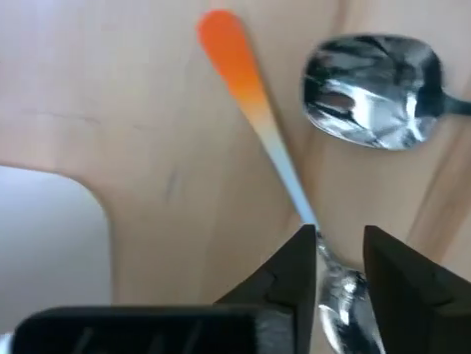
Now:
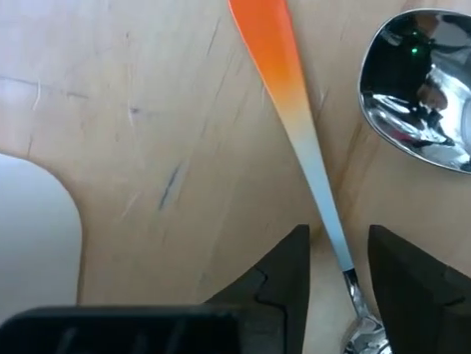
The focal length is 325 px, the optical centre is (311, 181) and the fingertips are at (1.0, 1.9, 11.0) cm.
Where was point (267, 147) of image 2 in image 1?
[243, 146]
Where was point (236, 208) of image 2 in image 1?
[226, 196]
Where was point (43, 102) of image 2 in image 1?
[67, 128]
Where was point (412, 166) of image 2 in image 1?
[354, 150]
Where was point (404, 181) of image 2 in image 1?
[350, 163]
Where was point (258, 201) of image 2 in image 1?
[242, 189]
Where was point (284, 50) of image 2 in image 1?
[246, 72]
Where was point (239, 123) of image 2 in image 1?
[219, 130]
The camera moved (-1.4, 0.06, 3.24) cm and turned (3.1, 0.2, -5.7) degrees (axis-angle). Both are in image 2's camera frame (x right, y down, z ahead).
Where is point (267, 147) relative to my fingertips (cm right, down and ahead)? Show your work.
Match in image 1: (243, 146)
Lens distortion: small
Corrected for the turn = (243, 146) rotated by (-3.1, -0.2, 5.7) degrees = (245, 157)
Disparity in x = 245 − 267 = -22 px
Pixels from centre = 245 − 311 = -66 px
Depth = (focal length × move right − pixels from centre × move ahead) / disparity = (325 × (-1.4) − (-66) × 3.24) / (-22) = (-455 − (-213.84)) / (-22) = -241.16 / (-22) = 11.0 cm
Right of the camera = (x − centre x) × depth / focal length = (267 − 311) × 11.0 / 325 = -1.5 cm
Down from the camera = (y − centre y) × depth / focal length = (147 − 181) × 11.0 / 325 = -1.2 cm
From the fingertips = (right, down, depth) − fingertips = (-1.5, -1.2, 11.0) − (1.0, 1.9, 11.0) = (-2.5, -3.1, 0.0) cm
Between the fingers? no
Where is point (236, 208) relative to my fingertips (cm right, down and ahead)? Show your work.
Match in image 1: (226, 196)
Lens distortion: small, but there's too little parallax to triangulate reliably
Estimated depth ≈ 11.0 cm
Right of the camera = (x − centre x) × depth / focal length = (236 − 311) × 11.0 / 325 = -2.5 cm
Down from the camera = (y − centre y) × depth / focal length = (208 − 181) × 11.0 / 325 = 0.9 cm
From the fingertips = (right, down, depth) − fingertips = (-2.5, 0.9, 11.0) − (1.0, 1.9, 11.0) = (-3.5, -1.0, 0.0) cm
Between the fingers? maybe
